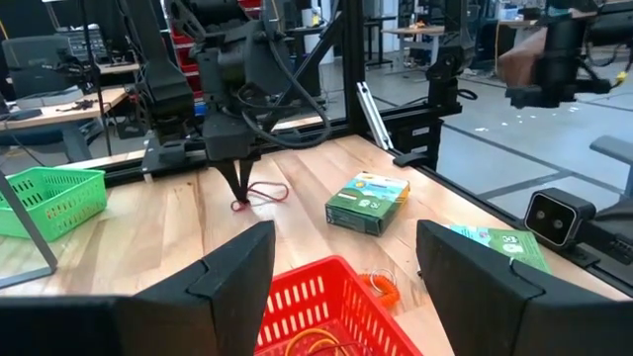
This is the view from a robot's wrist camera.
**Question:** Between saying the grey perforated metal stand at pixel (43, 272) is on the photo's right and saying it is on the photo's left, which is the mistake, the second or the first?
A) the first
B) the second
**Answer:** A)

**Question:** If you stood in front of the camera looking at it, would the grey perforated metal stand at pixel (43, 272) be on your left?
A) no
B) yes
**Answer:** A)

